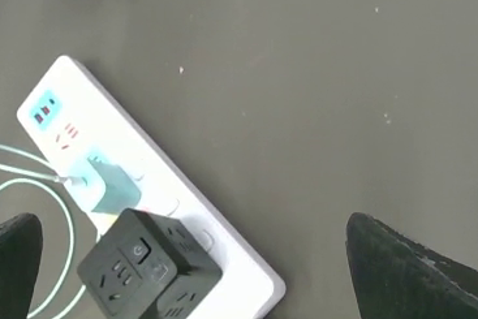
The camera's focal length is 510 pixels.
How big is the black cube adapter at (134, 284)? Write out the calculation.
Real size ~ 7.9 cm
Endpoints: (105, 314), (188, 231)
Size in the image = sqrt((188 - 105)**2 + (314 - 231)**2) = 117 px
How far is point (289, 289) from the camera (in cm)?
35.9
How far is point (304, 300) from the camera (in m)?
0.352
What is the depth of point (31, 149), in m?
0.514
